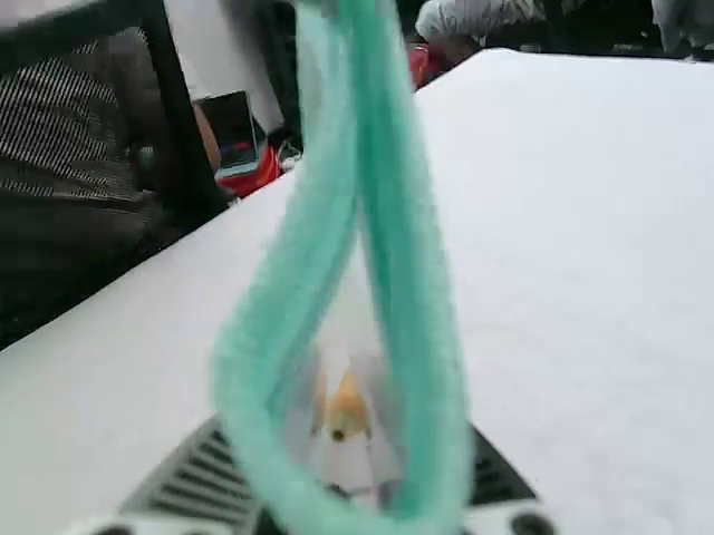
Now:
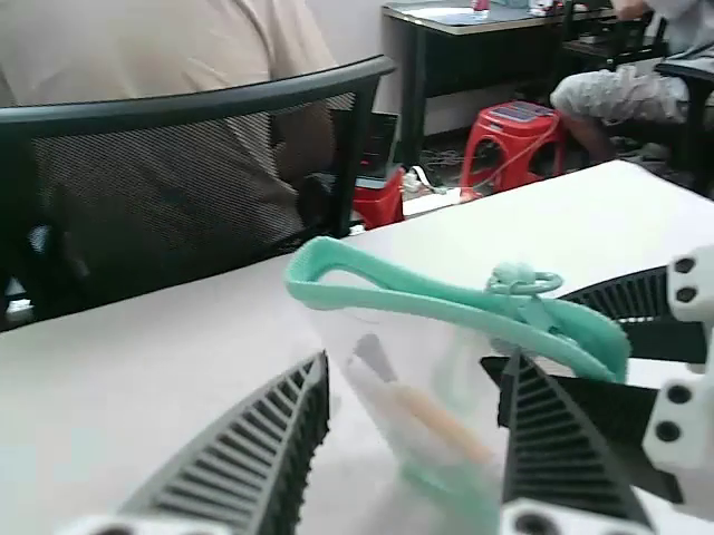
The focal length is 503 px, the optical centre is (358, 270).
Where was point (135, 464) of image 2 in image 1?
out of view
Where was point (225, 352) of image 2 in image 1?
[67, 420]
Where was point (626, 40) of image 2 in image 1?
out of view
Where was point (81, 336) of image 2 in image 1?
out of view
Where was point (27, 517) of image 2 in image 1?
out of view
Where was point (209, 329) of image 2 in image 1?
[45, 399]
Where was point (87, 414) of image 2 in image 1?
out of view
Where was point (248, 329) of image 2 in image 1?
[93, 382]
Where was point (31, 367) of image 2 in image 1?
out of view
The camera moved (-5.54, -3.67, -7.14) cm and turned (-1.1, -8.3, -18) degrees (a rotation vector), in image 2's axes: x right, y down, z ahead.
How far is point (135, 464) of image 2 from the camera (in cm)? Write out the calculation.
Same point in image 1: out of view, so can't triangulate
Depth ≈ 37.9 cm
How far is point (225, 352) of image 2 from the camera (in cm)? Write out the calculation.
Same point in image 1: (67, 420)
Lens distortion: small
Corrected for the turn = (67, 420) rotated by (1.1, 8.3, 18) degrees = (130, 320)
Shift in x = 130 - 225 = -95 px
Pixels from centre = 130 - 358 = -228 px
Depth = (focal length · move right - pixels from centre · move ahead) / shift = (503 · (-5.54) - (-228) · (-7.14)) / (-95) = (-2786.62 - 1627.92) / (-95) = -4414.54 / (-95) = 46.5 cm
